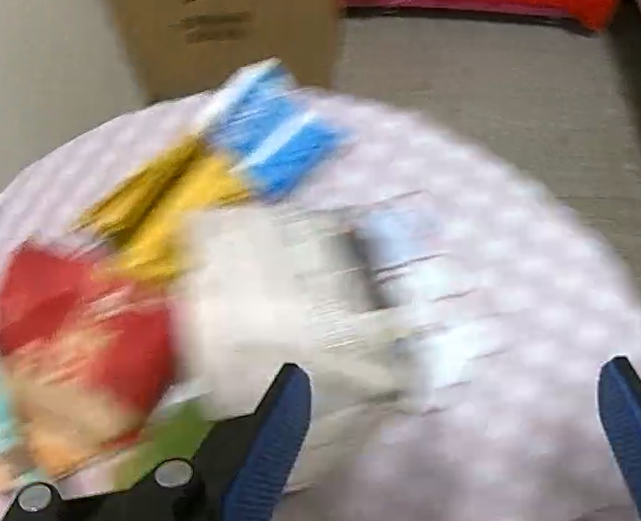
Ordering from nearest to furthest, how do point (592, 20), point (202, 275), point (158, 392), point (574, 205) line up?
1. point (158, 392)
2. point (202, 275)
3. point (574, 205)
4. point (592, 20)

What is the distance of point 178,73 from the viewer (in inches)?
43.95

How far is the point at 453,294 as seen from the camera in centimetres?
28.2

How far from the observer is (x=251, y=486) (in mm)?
87

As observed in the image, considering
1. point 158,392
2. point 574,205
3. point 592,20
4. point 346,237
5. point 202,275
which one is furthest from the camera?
point 592,20

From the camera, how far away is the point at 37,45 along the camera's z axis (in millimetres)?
747

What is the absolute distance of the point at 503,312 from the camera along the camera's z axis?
0.273 m

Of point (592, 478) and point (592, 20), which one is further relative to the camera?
point (592, 20)

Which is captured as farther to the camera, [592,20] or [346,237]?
[592,20]

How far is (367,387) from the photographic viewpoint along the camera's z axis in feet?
0.751

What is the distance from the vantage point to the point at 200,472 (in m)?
0.085

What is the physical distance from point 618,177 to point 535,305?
1026mm

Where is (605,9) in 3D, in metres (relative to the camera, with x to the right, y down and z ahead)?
(0.775, -0.726, 1.171)

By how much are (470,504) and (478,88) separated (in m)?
1.199

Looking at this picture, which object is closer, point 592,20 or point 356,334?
point 356,334

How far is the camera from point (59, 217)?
0.339m

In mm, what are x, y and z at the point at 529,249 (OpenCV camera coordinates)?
(123, -6, 286)

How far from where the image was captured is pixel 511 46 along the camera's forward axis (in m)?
1.289

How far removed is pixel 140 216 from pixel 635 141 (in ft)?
4.170

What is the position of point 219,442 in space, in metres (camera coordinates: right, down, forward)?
(-0.020, 0.034, 0.092)

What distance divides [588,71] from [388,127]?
1213 millimetres

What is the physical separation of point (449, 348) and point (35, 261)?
0.230 metres

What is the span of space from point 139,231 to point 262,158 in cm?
9.1
